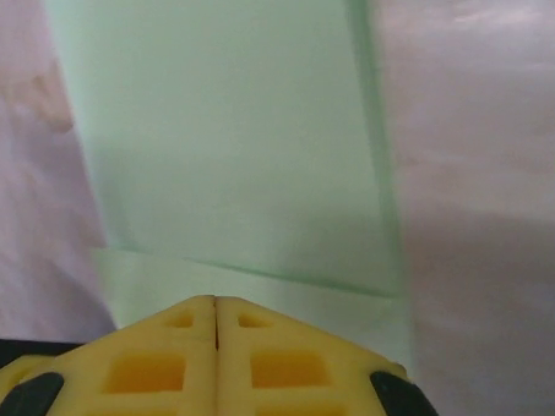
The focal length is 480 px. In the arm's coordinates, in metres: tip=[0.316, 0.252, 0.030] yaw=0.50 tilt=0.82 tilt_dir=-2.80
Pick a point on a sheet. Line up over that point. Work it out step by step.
Sheet: at (223, 86)
Going straight down, the gripper lands at: (281, 277)
Gap right in the picture ≈ -0.018 m
Gap up in the picture ≈ 0.040 m
Picture right, in the arm's axes = (cos(yaw), sin(yaw)) = (cos(0.50), sin(0.50)) = (0.878, 0.479)
Picture up, in the arm's axes = (-sin(yaw), cos(yaw)) = (-0.479, 0.878)
Move = gap right · picture right + gap up · picture up = -0.018 · (0.878, 0.479) + 0.040 · (-0.479, 0.878) = (-0.035, 0.026) m
Goal = tip + move = (0.316, 0.252) + (-0.035, 0.026) = (0.281, 0.278) m
Distance to move = √((-0.035)² + 0.026²) = 0.044 m
Lined up before moving (within 0.02 m)? 0.044 ≥ 0.02, so no
